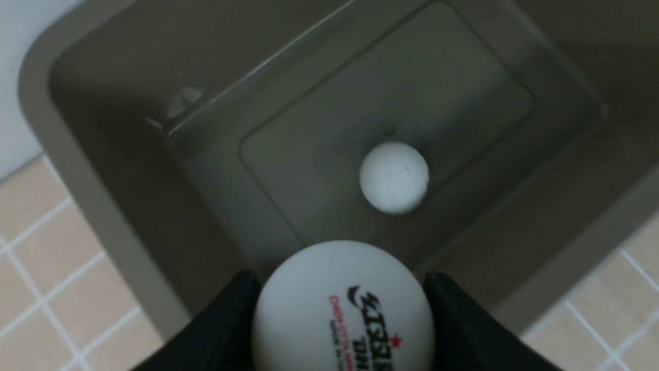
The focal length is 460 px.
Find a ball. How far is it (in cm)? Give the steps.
Pixel: (344, 315)
Edges: (256, 305), (429, 305)
Span in the image = 429 - 256 = 173 px
Physical span: about 3.6 cm
Distance = focal length * physical span / span in the image = 460 * 3.6 / 173 = 9.6 cm
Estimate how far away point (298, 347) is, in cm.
8.7
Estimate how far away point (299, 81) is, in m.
0.30
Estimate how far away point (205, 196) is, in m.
0.29
